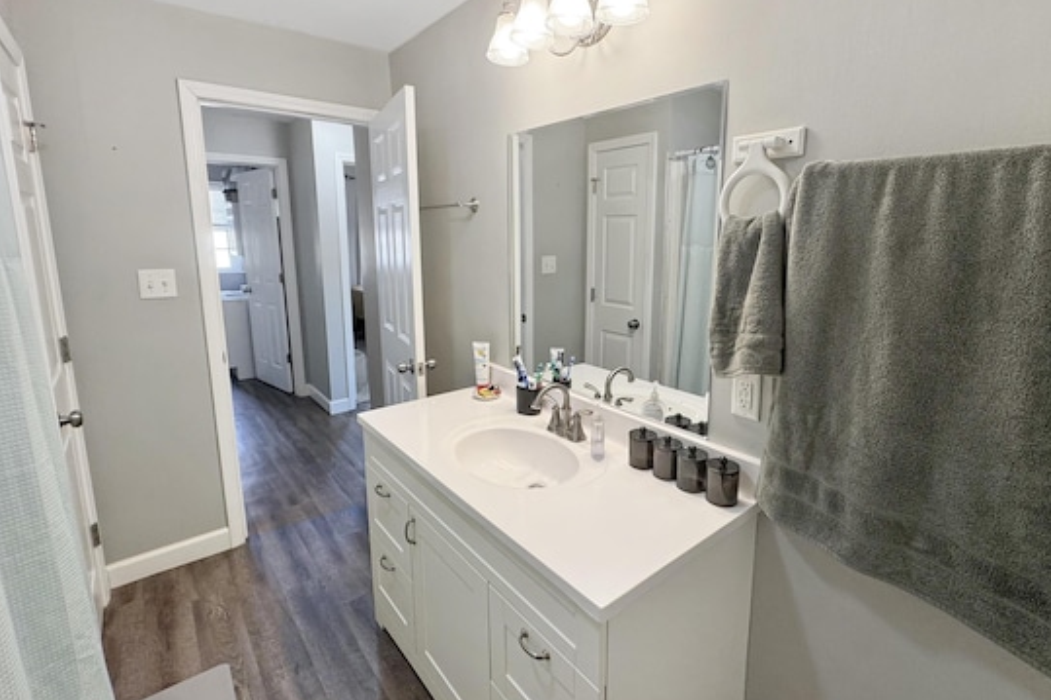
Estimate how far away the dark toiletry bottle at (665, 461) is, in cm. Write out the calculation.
Endpoints: (669, 435), (661, 480)
Actual size ≈ 11.5 cm
Size in pixels = √((669 − 661)² + (480 − 435)²) = 46 px
Focal length ≈ 500 px
Depth = focal length × actual size ÷ size in pixels = 500 × 11.5 ÷ 46 = 125.0 cm
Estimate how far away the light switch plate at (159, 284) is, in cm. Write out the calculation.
Endpoints: (137, 283), (176, 283)
Actual size ≈ 15.9 cm
Size in pixels = 176 − 137 = 39 px
Depth = focal length × actual size ÷ size in pixels = 500 × 15.9 ÷ 39 = 203.8 cm
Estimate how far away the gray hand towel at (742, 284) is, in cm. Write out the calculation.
Endpoints: (748, 217), (747, 375)
Actual size ≈ 33.0 cm
Size in pixels = √((748 − 747)² + (375 − 217)²) = 158 px
Depth = focal length × actual size ÷ size in pixels = 500 × 33.0 ÷ 158 = 104.4 cm
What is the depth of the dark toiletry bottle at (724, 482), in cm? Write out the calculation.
Endpoints: (723, 456), (720, 507)
Actual size ≈ 11.8 cm
Size in pixels = √((723 − 720)² + (507 − 456)²) = 51 px
Depth = focal length × actual size ÷ size in pixels = 500 × 11.8 ÷ 51 = 115.7 cm
